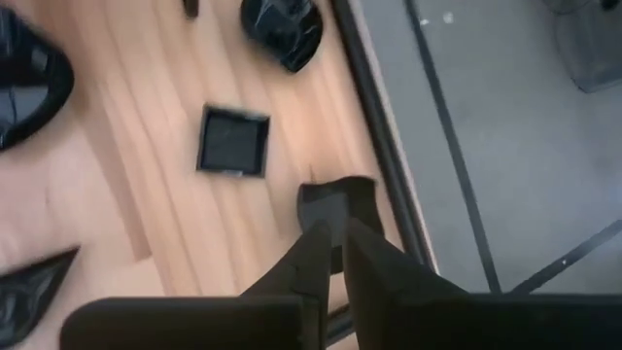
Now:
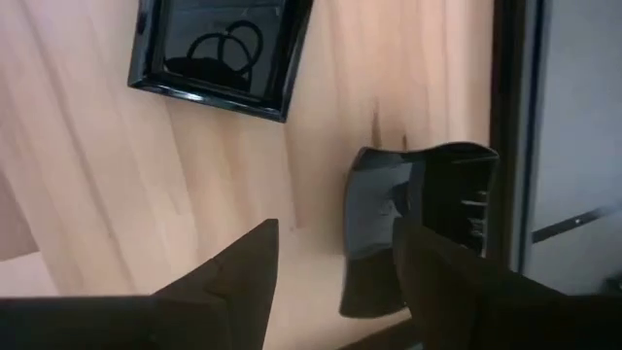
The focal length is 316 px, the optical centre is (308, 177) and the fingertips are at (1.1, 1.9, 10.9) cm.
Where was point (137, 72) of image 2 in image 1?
[198, 165]
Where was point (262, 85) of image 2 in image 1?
[252, 165]
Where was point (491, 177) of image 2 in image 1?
[376, 192]
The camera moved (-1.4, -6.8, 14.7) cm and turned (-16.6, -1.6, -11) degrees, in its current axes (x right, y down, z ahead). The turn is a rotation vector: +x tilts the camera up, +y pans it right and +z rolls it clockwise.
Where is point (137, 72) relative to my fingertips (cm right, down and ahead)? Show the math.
Same point in image 1: (198, 165)
Lens distortion: small
With the camera's turn undone = (198, 165) rotated by (16.6, 1.6, 11) degrees = (215, 49)
Parallax in x = 215 − 137 = 78 px
Pixels from centre = 215 − 308 = -93 px
Depth = (focal length × move right − pixels from centre × move ahead) ÷ parallax = (316 × (-1.4) − (-93) × 14.7) ÷ 78 = (-442.4 − (-1367.1)) ÷ 78 = 924.7 ÷ 78 = 11.9 cm
Right of the camera = (x − centre x) × depth ÷ focal length = (137 − 308) × 11.9 ÷ 316 = -6.4 cm
Down from the camera = (y − centre y) × depth ÷ focal length = (72 − 177) × 11.9 ÷ 316 = -4.0 cm
Offset = (right, down, depth) − fingertips = (-6.4, -4.0, 11.9) − (1.1, 1.9, 10.9) = (-7.5, -5.9, 1.0) cm
Between the fingers? no
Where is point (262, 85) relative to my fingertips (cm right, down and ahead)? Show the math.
Same point in image 1: (252, 165)
Lens distortion: small, but the point shifts too little to triangulate reliably
Depth ≈ 14.3 cm
Right of the camera = (x − centre x) × depth ÷ focal length = (262 − 308) × 14.3 ÷ 316 = -2.1 cm
Down from the camera = (y − centre y) × depth ÷ focal length = (85 − 177) × 14.3 ÷ 316 = -4.2 cm
Offset = (right, down, depth) − fingertips = (-2.1, -4.2, 14.3) − (1.1, 1.9, 10.9) = (-3.2, -6.1, 3.4) cm
Between the fingers? no
